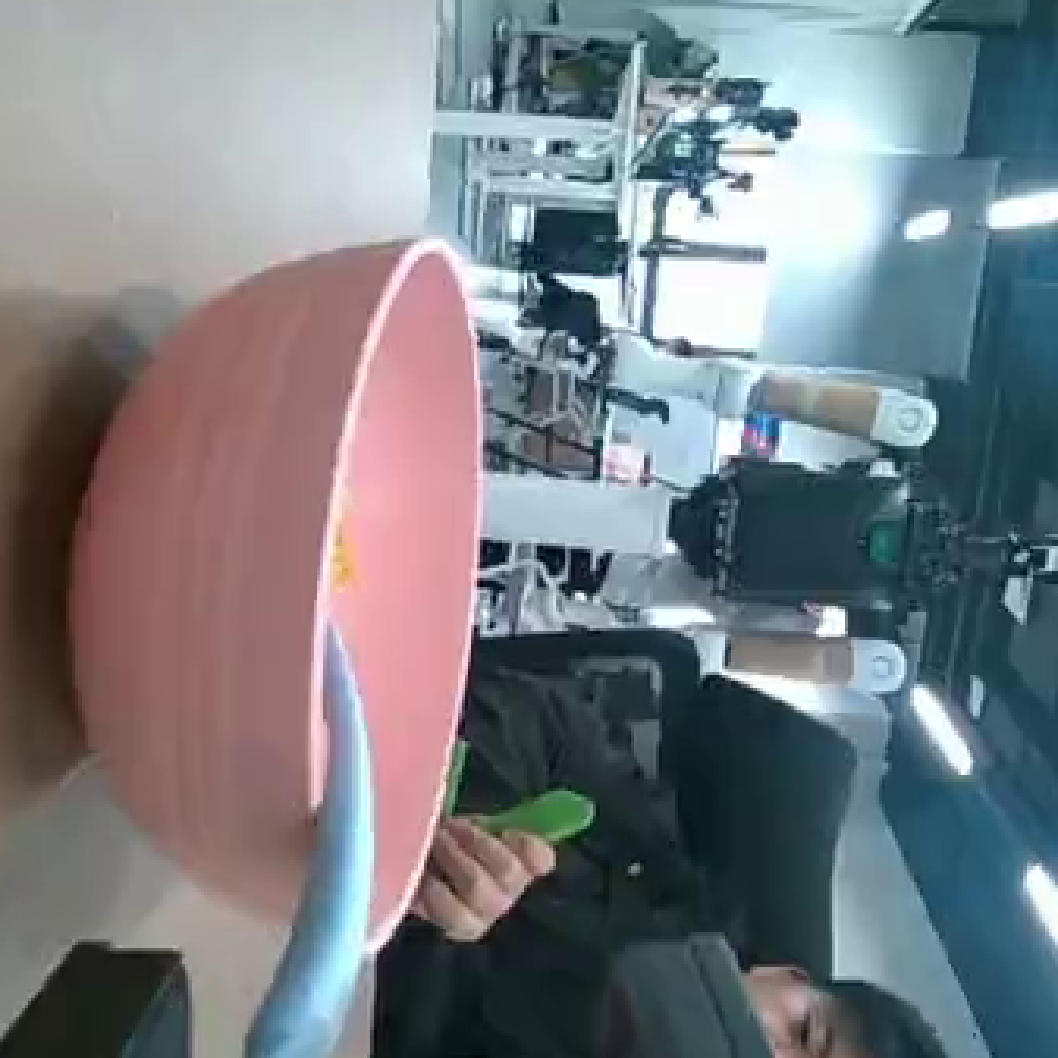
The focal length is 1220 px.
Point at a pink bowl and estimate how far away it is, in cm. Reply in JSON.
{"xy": [309, 400], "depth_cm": 17.5}
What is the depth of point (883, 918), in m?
7.097
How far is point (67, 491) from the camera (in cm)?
21.2
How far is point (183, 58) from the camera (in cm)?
24.3
